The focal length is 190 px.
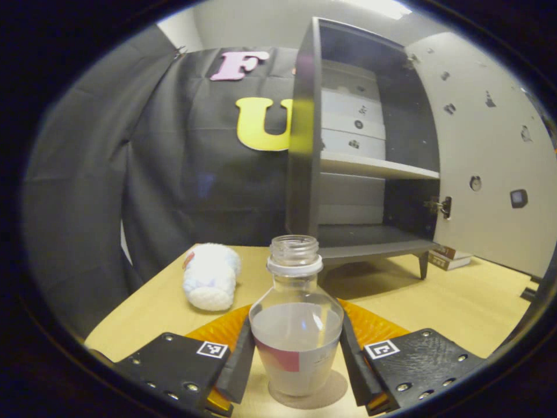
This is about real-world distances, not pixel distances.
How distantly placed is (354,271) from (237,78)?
1080mm

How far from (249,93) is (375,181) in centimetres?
72.4

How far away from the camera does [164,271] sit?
43.7cm

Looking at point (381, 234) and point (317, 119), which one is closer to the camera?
point (317, 119)

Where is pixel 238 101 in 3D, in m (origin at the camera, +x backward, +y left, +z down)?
(-0.716, 0.201, -0.562)

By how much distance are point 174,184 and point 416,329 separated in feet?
3.126

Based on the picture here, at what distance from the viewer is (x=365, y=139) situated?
0.593m

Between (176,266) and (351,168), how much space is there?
580mm

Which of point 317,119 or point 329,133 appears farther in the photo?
point 329,133

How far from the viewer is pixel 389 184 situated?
57.4 cm

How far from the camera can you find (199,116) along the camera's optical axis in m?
0.702

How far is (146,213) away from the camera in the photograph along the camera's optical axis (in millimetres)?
701

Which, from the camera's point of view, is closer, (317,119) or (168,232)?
(317,119)

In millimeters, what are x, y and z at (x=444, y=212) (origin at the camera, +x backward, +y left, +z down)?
(-313, -393, 8)

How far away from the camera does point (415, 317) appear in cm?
23.1

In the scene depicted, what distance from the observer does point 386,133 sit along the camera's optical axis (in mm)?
571

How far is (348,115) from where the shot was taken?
22.79 inches
